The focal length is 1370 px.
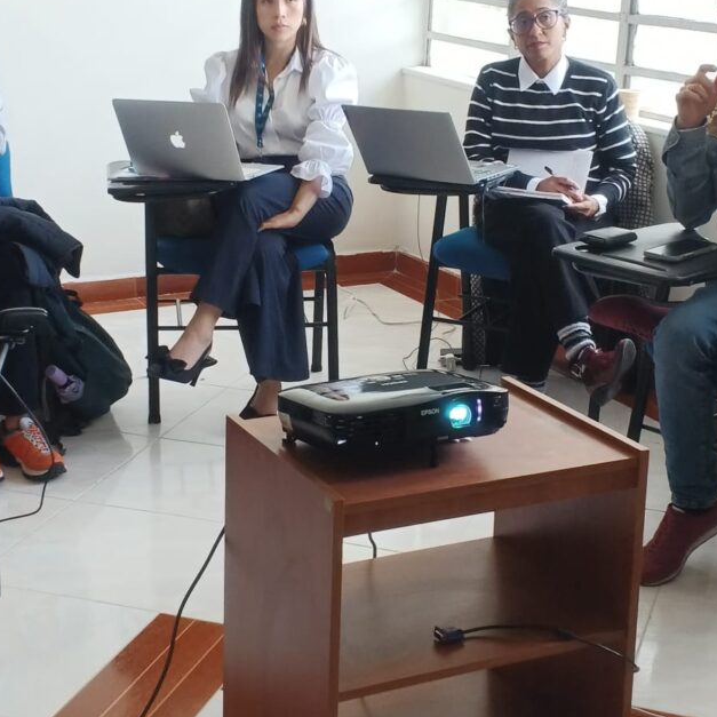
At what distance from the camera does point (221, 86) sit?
153 inches

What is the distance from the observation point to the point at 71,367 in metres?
3.64

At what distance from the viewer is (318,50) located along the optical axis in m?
3.82

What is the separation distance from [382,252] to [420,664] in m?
3.54

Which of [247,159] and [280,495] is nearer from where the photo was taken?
[280,495]

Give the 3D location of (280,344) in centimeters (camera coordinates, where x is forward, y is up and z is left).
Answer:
(365, 4, 21)

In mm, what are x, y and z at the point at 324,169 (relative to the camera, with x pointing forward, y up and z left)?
(3716, 513, 93)

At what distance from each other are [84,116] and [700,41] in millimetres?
2063

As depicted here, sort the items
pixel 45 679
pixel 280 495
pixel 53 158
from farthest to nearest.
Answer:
pixel 53 158 > pixel 45 679 > pixel 280 495

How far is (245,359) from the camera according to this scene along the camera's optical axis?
4.31m

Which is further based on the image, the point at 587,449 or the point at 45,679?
the point at 45,679

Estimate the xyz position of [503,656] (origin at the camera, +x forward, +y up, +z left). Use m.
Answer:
(1.94, -0.41, -0.20)

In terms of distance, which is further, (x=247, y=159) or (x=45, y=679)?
(x=247, y=159)

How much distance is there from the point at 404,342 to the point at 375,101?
1161 mm

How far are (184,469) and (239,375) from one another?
0.72 metres

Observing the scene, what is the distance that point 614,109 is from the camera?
12.7 feet

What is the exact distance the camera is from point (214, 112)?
3478 mm

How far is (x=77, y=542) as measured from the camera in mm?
3071

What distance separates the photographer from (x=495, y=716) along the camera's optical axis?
221 centimetres

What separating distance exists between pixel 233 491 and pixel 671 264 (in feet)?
4.37

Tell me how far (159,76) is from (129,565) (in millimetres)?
2314

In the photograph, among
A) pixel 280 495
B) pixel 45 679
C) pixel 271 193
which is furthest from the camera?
pixel 271 193

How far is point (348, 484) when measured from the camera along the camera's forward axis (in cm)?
179
